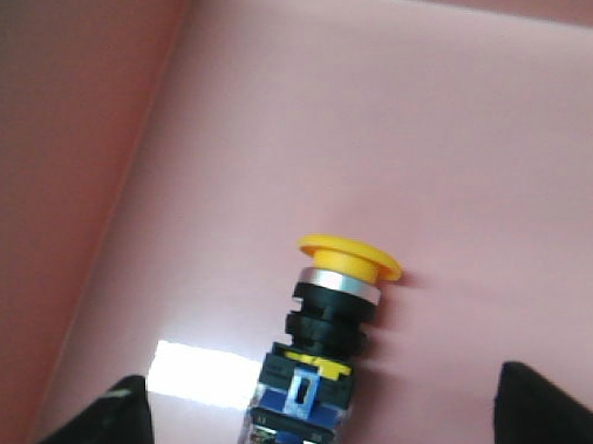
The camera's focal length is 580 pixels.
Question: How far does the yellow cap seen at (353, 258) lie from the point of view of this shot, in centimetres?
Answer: 19.9 cm

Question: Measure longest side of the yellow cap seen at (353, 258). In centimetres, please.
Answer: 3.8 cm

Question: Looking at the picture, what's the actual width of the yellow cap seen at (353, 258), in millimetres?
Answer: 12 mm

